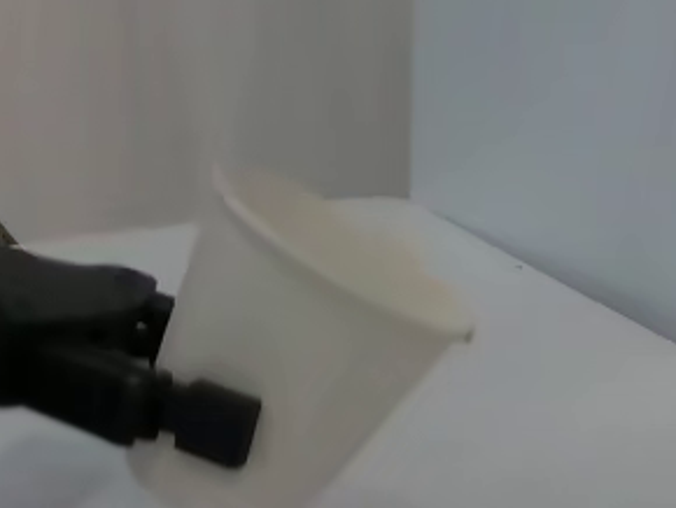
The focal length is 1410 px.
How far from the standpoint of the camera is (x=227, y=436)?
1.163ft

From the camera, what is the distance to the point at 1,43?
198.9 cm

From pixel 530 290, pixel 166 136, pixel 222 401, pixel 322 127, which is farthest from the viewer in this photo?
pixel 166 136

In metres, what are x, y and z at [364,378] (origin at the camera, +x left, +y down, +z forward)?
(-0.007, 0.031, 0.351)

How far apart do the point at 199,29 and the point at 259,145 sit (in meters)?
0.153

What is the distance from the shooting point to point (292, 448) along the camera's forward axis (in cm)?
35.9

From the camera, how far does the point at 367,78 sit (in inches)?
40.25

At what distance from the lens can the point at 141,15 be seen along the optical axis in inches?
56.73

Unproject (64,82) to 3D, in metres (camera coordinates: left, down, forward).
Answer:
(0.334, -0.209, 1.727)

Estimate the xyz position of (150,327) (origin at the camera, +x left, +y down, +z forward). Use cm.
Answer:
(5.2, 2.0, 39.2)

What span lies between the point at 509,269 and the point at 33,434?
0.280 metres

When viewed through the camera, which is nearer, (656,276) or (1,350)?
(1,350)

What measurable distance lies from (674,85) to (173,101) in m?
0.840

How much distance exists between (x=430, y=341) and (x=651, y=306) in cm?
33.4

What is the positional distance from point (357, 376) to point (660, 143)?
0.324 metres

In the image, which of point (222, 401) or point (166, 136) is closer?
point (222, 401)

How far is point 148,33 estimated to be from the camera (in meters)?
1.428

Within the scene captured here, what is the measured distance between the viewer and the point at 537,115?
0.719 m

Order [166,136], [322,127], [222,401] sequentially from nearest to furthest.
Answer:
[222,401] < [322,127] < [166,136]

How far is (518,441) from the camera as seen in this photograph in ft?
1.818

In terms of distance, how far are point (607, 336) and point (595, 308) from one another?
0.113ft

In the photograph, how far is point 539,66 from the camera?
2.328 feet

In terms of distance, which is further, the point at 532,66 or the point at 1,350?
the point at 532,66
